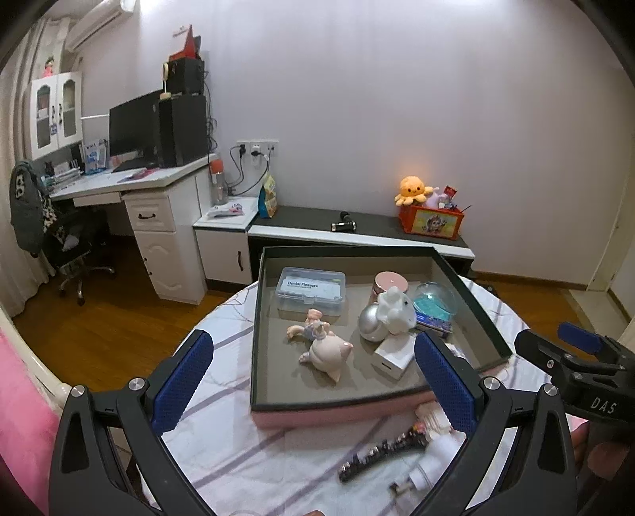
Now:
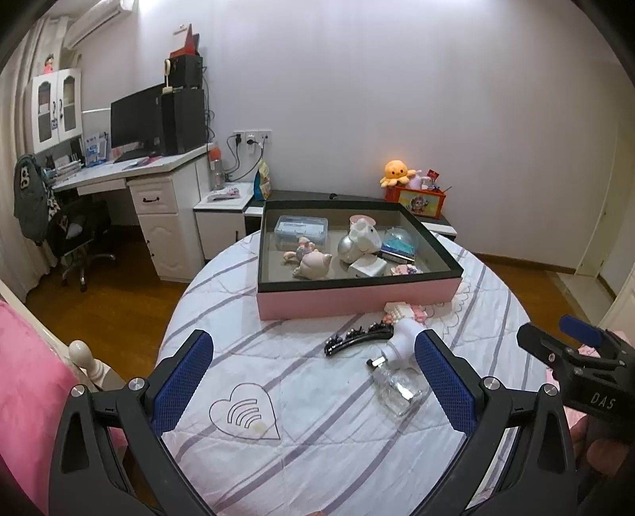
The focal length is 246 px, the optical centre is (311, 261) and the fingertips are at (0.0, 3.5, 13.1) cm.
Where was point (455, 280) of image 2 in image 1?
[502, 365]
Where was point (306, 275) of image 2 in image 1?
[318, 366]
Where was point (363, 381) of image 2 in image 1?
[383, 506]
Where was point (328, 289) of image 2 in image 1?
[346, 406]
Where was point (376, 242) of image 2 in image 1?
[411, 320]
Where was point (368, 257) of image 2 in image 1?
[398, 338]
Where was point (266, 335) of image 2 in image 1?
[265, 453]
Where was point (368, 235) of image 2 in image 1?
[402, 314]
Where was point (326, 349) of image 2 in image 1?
[341, 474]
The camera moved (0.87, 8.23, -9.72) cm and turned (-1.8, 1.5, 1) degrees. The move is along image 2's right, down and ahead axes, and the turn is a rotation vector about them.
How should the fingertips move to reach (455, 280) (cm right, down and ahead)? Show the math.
In image 1: (502, 365)
Lens distortion: too large to triangulate
Estimated depth ≈ 30.2 cm
Right of the camera ≈ 20.3 cm
Down from the camera ≈ 2.7 cm
Offset = (right, down, depth) - fingertips = (20.3, 2.7, 30.2) - (0.0, 3.5, 13.1) = (20.3, -0.8, 17.1) cm
Would closing now pinch that exact spot? no
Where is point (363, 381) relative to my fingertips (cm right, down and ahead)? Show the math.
In image 1: (383, 506)
Lens distortion: too large to triangulate
Estimated depth ≈ 22.6 cm
Right of the camera ≈ 5.3 cm
Down from the camera ≈ 12.4 cm
Offset = (right, down, depth) - fingertips = (5.3, 12.4, 22.6) - (0.0, 3.5, 13.1) = (5.3, 8.9, 9.5) cm
Would closing now pinch that exact spot? no
